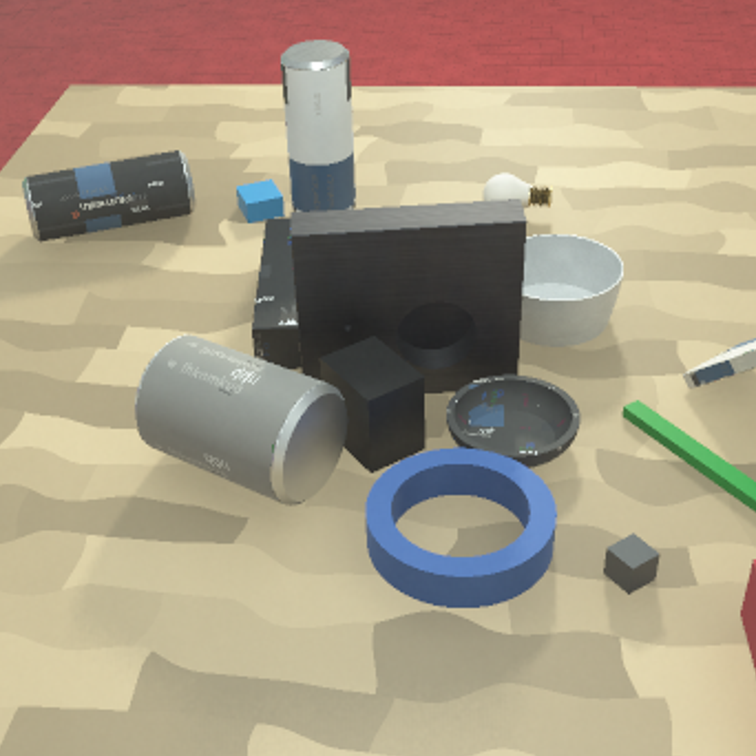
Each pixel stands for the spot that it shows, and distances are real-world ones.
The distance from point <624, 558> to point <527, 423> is 14.2 centimeters.
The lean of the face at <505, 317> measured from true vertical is 0°.
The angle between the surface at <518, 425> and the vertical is 90°.
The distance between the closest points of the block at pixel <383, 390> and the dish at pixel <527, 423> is 1.4 centimeters.
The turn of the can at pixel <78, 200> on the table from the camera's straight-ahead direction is 74°.
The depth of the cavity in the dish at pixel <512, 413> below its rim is 1.8 centimeters.
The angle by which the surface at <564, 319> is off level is 81°.
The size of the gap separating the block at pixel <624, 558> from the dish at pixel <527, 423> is 7.8 centimeters.
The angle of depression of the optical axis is 36°.
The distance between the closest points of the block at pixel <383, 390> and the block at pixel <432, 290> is 1.0 centimeters.
